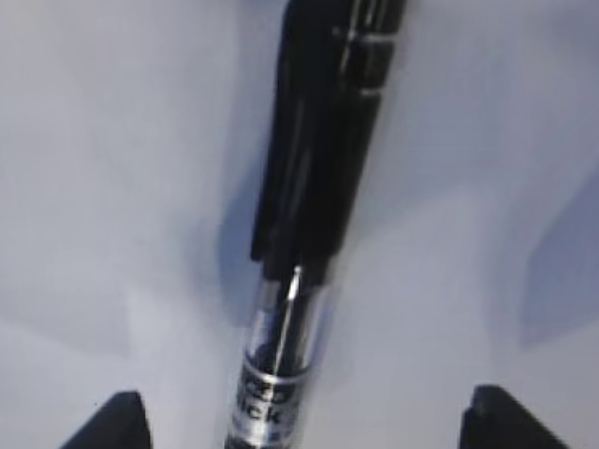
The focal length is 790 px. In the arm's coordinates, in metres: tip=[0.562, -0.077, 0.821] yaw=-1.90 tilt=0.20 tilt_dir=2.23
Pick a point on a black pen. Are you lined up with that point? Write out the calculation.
Black pen: at (302, 262)
Where the gripper would land: (305, 354)
Error right in the image ≈ -0.001 m
Error up in the image ≈ 0.018 m
Image right, in the arm's axes = (cos(yaw), sin(yaw)) = (cos(-1.90), sin(-1.90)) = (-0.323, -0.946)
Image up, in the arm's axes = (-sin(yaw), cos(yaw)) = (0.946, -0.323)
Move = error right × image right + error up × image up = -0.001 × (-0.323, -0.946) + 0.018 × (0.946, -0.323) = (0.017, -0.005) m
New position = tip + move = (0.562, -0.077) + (0.017, -0.005) = (0.579, -0.082) m
Length of the move = √(0.017² + (-0.005)²) = 0.018 m
Lined up (within 0.02 m)? 0.018 < 0.02, so yes
